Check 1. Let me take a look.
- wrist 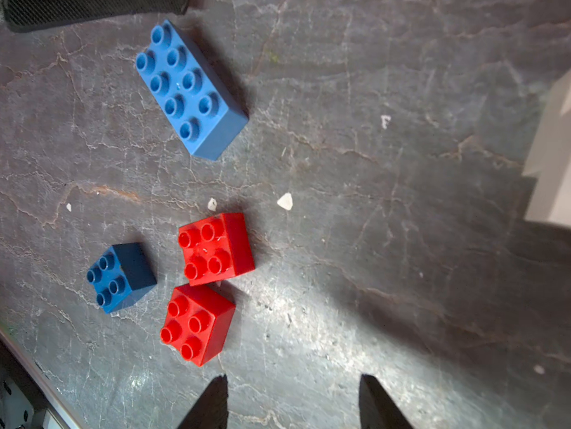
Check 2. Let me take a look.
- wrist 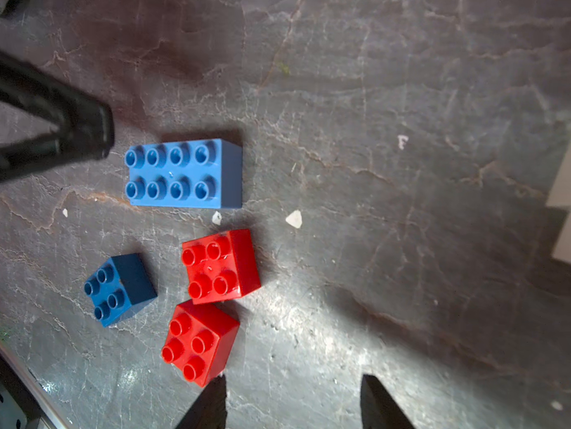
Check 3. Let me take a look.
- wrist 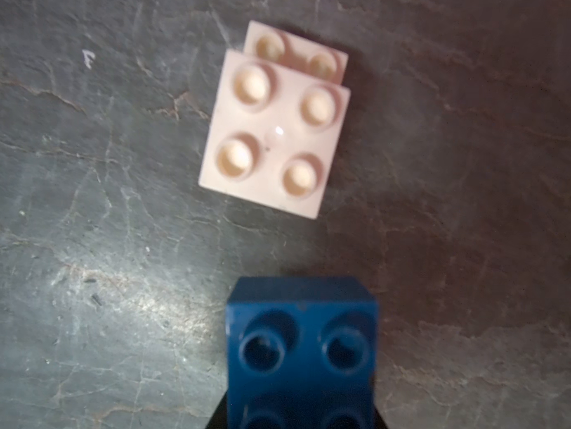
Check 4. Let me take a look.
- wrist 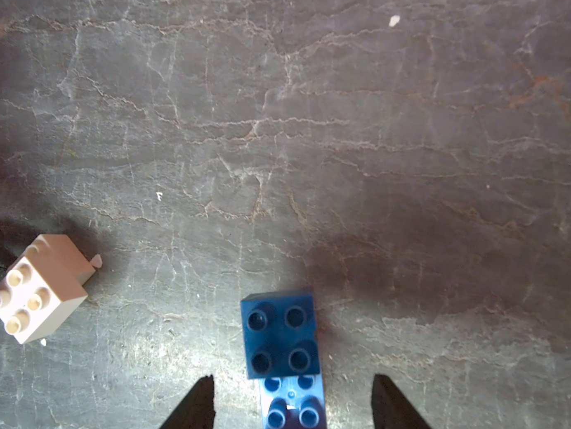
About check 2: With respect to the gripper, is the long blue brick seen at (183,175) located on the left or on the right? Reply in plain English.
That's left.
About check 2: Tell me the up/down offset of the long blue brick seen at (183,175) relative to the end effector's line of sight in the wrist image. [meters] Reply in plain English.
0.050 meters up.
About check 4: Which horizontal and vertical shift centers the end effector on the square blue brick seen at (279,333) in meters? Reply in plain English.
Move 0.005 meters left and 0.001 meters up to align with the square blue brick seen at (279,333).
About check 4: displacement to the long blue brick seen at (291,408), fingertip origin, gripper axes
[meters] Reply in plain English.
Roughly 0.000 meters right, 0.040 meters down and 0.023 meters forward.
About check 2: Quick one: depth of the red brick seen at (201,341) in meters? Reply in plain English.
The camera is 0.141 meters from the red brick seen at (201,341).
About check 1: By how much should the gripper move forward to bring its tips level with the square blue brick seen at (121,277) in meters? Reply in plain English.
0.083 meters.
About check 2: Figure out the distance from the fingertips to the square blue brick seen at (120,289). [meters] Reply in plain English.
Roughly 0.129 meters.
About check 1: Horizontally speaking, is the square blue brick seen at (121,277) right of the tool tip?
No
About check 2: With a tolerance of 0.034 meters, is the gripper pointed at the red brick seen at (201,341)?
No
